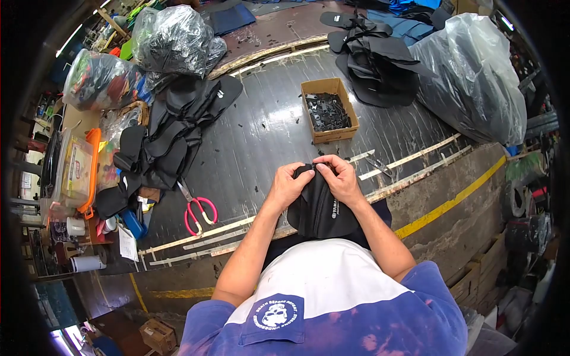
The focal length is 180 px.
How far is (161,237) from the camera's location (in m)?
0.508

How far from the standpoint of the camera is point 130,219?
46.8cm

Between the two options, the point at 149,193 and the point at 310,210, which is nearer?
the point at 310,210

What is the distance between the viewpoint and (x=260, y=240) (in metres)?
0.393

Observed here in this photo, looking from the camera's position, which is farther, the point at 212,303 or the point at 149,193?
the point at 149,193

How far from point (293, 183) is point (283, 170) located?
4.3 centimetres

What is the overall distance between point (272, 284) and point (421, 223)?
51.48 inches

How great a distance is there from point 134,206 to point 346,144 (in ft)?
2.482

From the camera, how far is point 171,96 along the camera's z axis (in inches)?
20.44

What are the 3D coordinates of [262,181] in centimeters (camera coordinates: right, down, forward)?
(-7.0, -1.3, 50.0)

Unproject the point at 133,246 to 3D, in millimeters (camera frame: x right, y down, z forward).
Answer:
(-610, 241, 491)

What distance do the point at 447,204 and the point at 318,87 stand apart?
4.811 ft

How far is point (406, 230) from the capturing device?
1101mm

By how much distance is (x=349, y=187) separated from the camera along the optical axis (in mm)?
399

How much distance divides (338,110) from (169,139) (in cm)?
54.1

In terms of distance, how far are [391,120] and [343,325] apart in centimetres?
55.7

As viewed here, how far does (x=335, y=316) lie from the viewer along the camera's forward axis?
200 millimetres

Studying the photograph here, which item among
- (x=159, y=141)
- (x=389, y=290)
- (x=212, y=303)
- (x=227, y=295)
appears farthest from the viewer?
(x=159, y=141)

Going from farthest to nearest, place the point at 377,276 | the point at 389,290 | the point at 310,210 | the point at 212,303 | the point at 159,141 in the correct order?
the point at 159,141 → the point at 310,210 → the point at 212,303 → the point at 377,276 → the point at 389,290

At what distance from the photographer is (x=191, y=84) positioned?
0.529 meters

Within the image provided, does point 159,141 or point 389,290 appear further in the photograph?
point 159,141

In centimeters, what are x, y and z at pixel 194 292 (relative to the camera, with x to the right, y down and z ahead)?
(-82.2, 93.2, 123.2)

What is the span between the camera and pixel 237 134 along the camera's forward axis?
527mm
